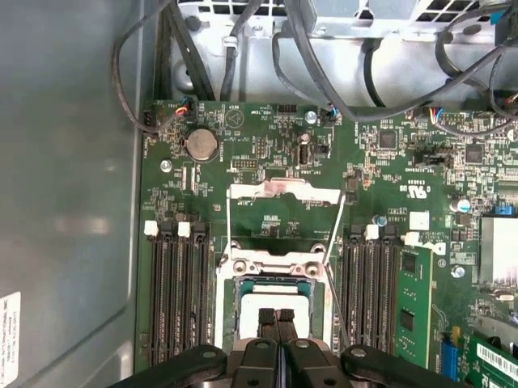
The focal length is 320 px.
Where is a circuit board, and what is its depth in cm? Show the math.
Pixel: (419, 187)
Edges: (140, 237), (483, 249)
Apparent size = sqrt((483 - 140)^2 + (249 - 237)^2) = 343 px
Physical size ≈ 22.6 cm
Distance = focal length * physical size / apparent size = 320 * 22.6 / 343 = 21.1 cm
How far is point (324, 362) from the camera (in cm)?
10.1
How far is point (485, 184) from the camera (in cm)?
21.1
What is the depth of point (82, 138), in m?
0.146
